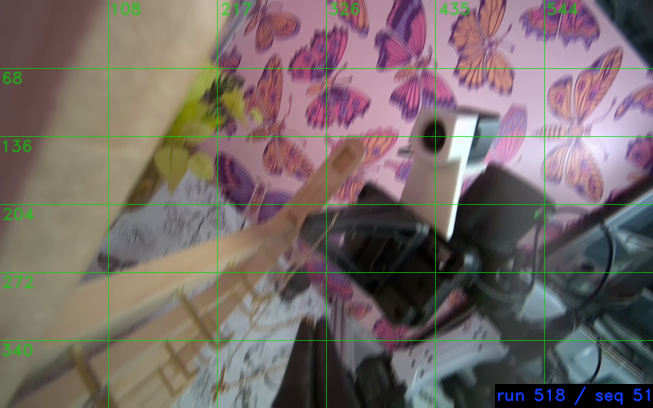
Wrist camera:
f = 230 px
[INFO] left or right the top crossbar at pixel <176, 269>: left
